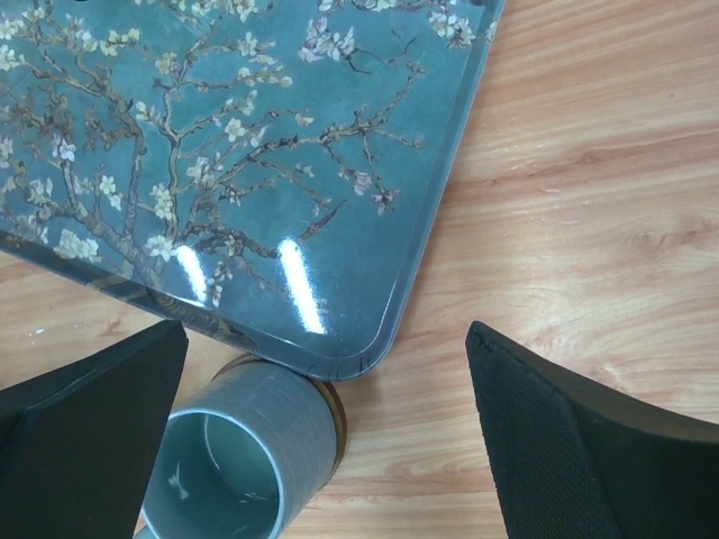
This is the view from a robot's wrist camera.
Prompt: In this photo, does point (190, 350) lie less than 60 centimeters from the point the shot was taken from?
Response: Yep.

Prompt: Is the distance from the camera to point (93, 35) smaller than the distance from the camera to point (703, 186)?
Response: Nope.

Prompt: How far back from the lens is point (588, 481)?
Response: About 8.0 centimeters.

Prompt: How far off is point (497, 317) from whoever took this picture?
Response: About 30.8 centimeters.

